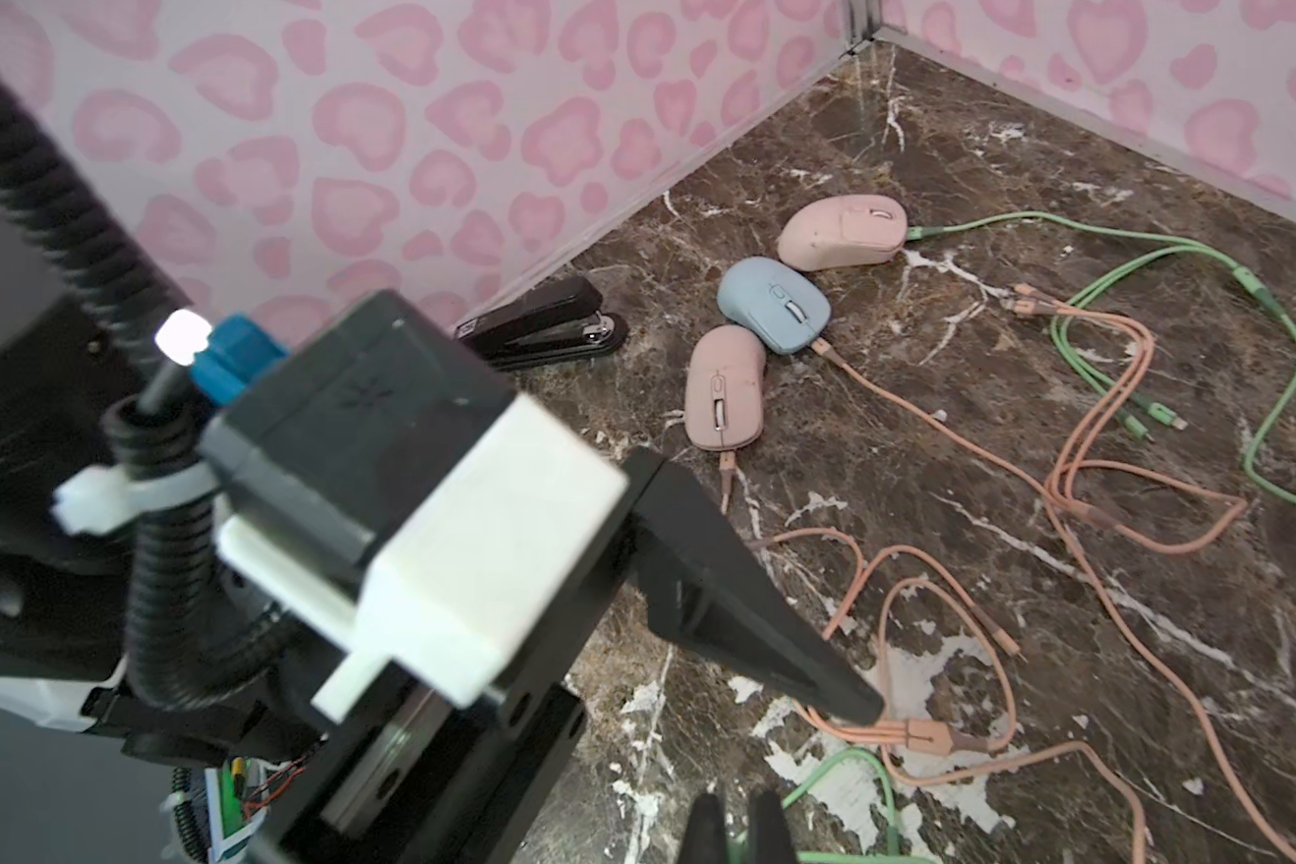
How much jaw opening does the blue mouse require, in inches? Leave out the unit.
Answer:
2.3
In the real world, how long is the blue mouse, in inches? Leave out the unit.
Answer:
3.7
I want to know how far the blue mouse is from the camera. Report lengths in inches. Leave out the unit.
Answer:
20.7
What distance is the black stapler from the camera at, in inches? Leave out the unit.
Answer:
22.2
